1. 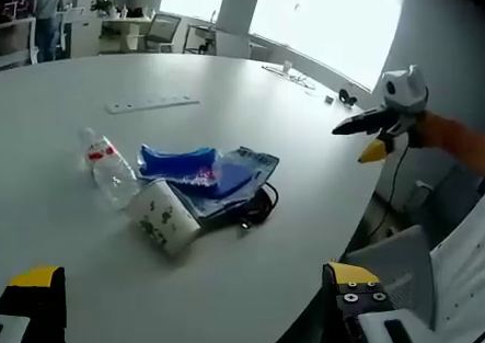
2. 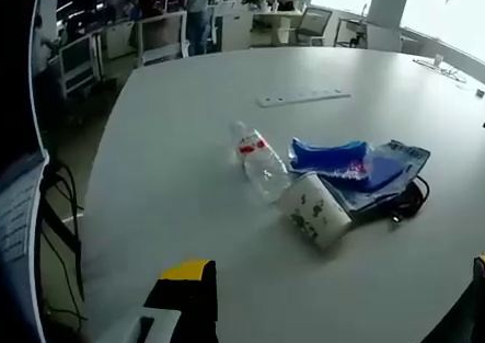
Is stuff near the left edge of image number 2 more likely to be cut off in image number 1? Yes.
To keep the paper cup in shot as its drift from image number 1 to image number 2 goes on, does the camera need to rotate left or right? Right.
